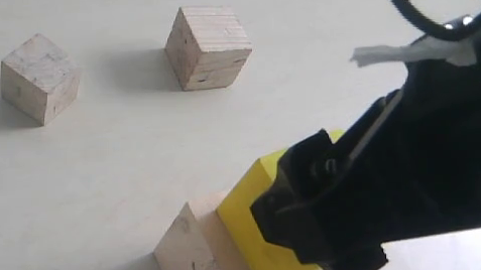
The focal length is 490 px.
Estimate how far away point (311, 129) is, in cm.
46.6
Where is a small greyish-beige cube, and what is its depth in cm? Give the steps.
Location: (39, 74)
Endpoints: (12, 52), (66, 106)
Size in pixels = √((66 - 12)² + (106 - 52)²) = 76 px
Real size ≈ 5.2 cm
Depth = focal length × real size / size in pixels = 490 × 5.2 / 76 = 33.5 cm
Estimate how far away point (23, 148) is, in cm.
35.6
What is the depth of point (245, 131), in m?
0.44
